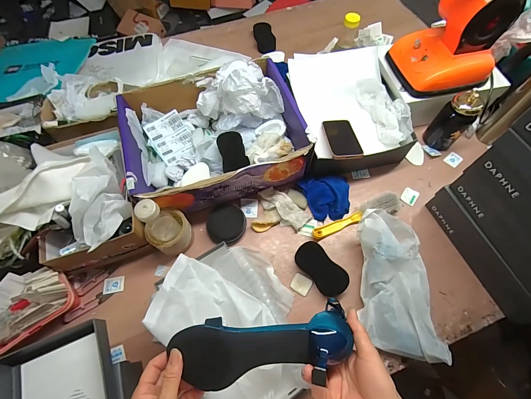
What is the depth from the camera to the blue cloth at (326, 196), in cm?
68.0
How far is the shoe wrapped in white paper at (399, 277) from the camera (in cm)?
56.1
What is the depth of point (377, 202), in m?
0.639
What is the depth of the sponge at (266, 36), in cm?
96.7
